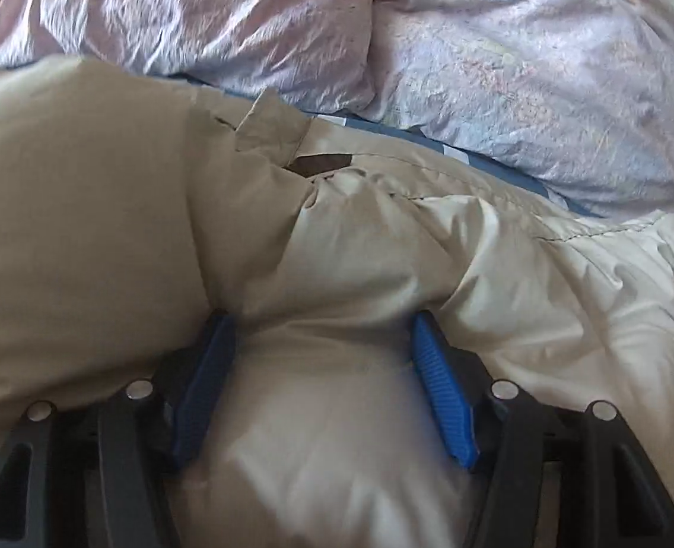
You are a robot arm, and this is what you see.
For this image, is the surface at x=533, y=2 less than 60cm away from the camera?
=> Yep.
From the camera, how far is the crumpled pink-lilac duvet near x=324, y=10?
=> 28cm.
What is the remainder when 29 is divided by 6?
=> The remainder is 5.
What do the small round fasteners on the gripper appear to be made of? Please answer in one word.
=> Metal
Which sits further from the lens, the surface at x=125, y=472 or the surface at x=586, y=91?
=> The surface at x=586, y=91.
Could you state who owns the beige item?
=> The photo cannot show that.
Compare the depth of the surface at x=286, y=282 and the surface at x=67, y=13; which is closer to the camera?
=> The surface at x=286, y=282.
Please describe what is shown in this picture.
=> Two black gripper fingers with blue pads press into a puffy beige item that resembles a jacket, with crumpled, pale patterned bedding behind it.
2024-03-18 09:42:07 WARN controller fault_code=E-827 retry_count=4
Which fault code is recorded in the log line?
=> Fault code E-827
